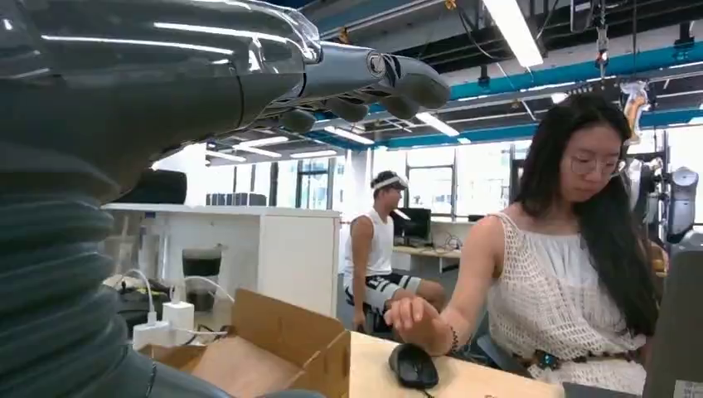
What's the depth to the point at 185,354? roughly 40.9cm
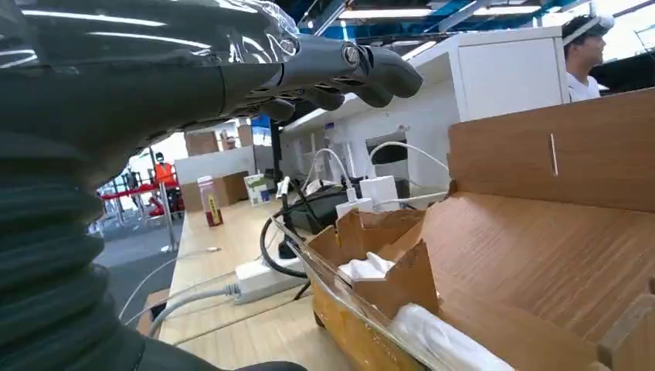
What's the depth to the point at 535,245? roughly 18.1cm
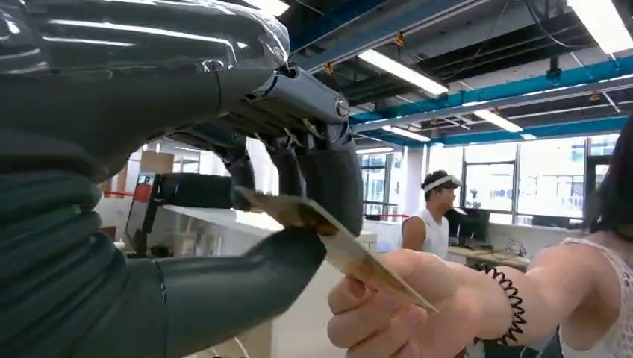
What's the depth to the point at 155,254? roughly 134.3cm
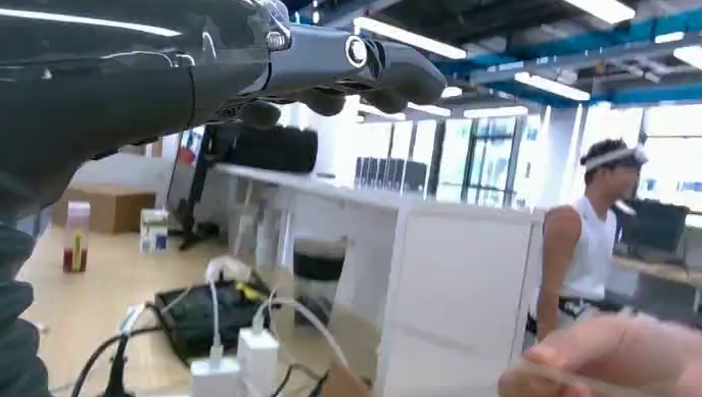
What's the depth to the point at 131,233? roughly 139.3cm
